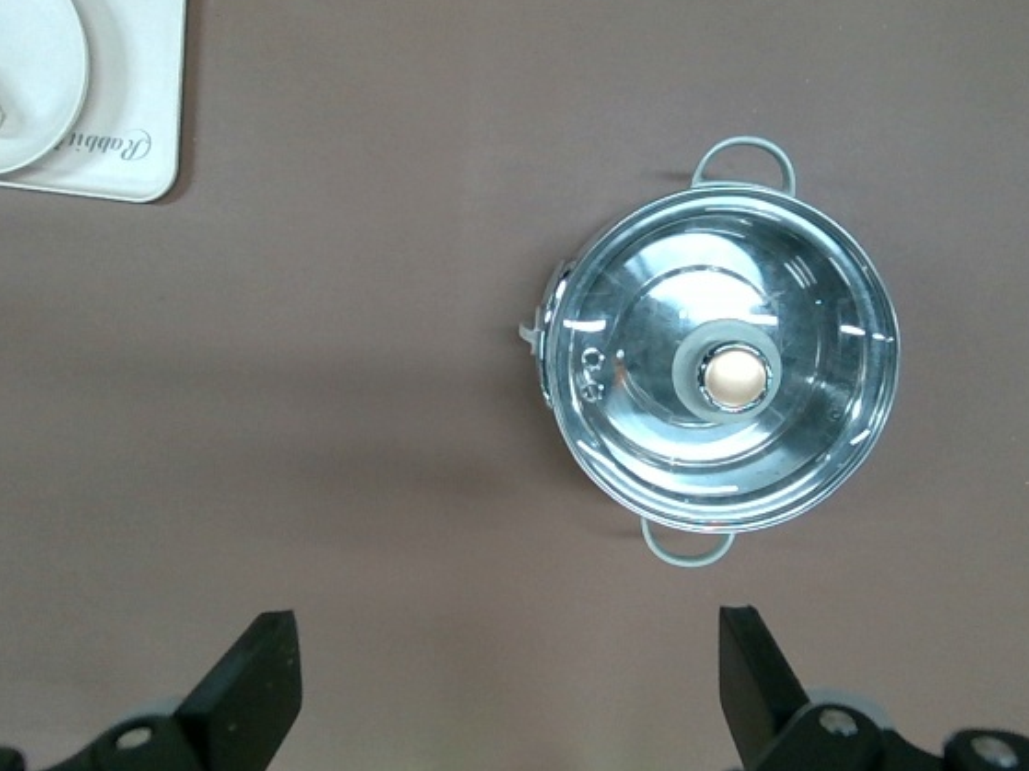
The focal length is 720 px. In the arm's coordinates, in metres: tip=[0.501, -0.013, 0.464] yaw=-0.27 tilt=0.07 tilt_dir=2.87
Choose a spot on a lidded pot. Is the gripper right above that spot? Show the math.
Lidded pot: pixel (724, 376)
Spot straight below the gripper: (569, 391)
Gap right in the picture ≈ 0.097 m
Gap up in the picture ≈ 0.017 m
Picture right, in the arm's axes = (cos(yaw), sin(yaw)) = (cos(-0.27), sin(-0.27)) = (0.964, -0.267)
Picture up, in the arm's axes = (-sin(yaw), cos(yaw)) = (0.267, 0.964)
Move = gap right × picture right + gap up × picture up = 0.097 × (0.964, -0.267) + 0.017 × (0.267, 0.964) = (0.098, -0.010) m
New position = tip + move = (0.501, -0.013) + (0.098, -0.010) = (0.599, -0.023) m
Length of the move = √(0.098² + (-0.010)²) = 0.099 m
Lined up (within 0.02 m)? 0.099 ≥ 0.02, so no
